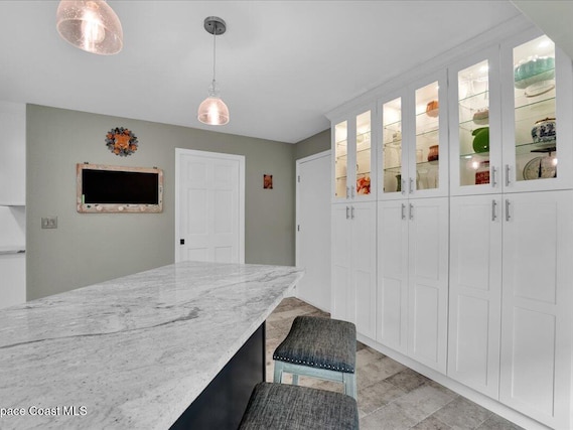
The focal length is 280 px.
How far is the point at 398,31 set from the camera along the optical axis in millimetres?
1829

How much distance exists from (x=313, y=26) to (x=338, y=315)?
8.53ft

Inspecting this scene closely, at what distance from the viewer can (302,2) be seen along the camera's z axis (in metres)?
1.55

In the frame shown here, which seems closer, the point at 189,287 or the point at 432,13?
the point at 189,287

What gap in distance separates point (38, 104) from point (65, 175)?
77cm

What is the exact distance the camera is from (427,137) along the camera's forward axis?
2261 millimetres

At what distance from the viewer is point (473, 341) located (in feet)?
6.31

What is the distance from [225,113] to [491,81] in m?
1.72

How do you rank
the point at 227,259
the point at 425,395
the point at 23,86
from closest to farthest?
1. the point at 425,395
2. the point at 23,86
3. the point at 227,259

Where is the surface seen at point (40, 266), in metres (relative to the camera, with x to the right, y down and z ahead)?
(-2.60, 0.54, 2.82)

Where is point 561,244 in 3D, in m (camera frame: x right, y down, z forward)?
(1.46, 0.16, 1.57)

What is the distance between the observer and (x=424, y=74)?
224 centimetres

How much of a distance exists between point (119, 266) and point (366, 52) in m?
3.31

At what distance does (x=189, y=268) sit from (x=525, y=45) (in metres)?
2.41

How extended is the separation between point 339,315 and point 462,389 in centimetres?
119

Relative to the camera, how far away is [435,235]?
7.04 feet

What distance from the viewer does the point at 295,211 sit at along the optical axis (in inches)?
173

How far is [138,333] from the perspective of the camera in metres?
0.70

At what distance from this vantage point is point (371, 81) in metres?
2.48

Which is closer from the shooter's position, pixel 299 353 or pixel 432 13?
pixel 299 353

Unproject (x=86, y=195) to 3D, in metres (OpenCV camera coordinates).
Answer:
(-2.26, -0.21, 3.03)

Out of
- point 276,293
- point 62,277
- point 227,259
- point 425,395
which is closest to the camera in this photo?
point 276,293

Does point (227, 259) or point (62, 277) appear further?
point (227, 259)
